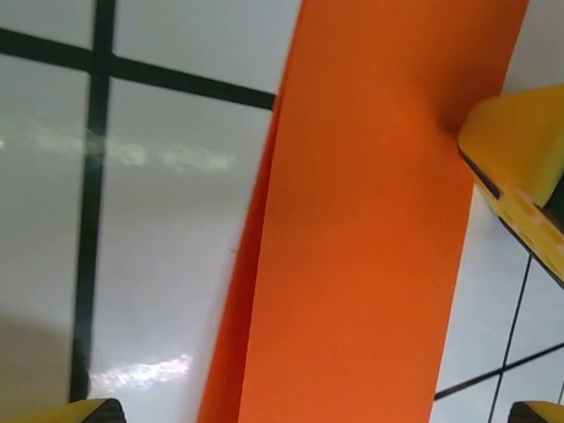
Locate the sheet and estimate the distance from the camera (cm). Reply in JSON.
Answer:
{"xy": [367, 194], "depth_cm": 14.0}

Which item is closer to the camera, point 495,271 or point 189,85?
point 189,85

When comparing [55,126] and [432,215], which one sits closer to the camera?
[55,126]

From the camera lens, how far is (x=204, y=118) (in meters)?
0.10

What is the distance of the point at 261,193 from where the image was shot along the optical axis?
117 millimetres

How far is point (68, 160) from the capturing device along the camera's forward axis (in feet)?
0.29

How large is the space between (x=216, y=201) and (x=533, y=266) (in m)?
0.18

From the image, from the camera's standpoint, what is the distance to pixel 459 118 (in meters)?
0.16

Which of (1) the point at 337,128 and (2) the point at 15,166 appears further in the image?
(1) the point at 337,128

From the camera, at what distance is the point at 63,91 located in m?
0.09

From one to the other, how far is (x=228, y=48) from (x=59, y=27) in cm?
3.3

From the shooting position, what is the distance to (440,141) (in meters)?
0.16

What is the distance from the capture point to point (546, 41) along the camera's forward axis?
7.40 inches

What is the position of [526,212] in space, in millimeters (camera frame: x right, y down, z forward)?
(70, 0, 134)

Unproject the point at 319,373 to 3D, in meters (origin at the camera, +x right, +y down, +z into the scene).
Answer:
(0.011, 0.049, 0.143)

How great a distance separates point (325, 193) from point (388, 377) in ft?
0.25

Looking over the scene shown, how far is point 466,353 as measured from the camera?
201 mm
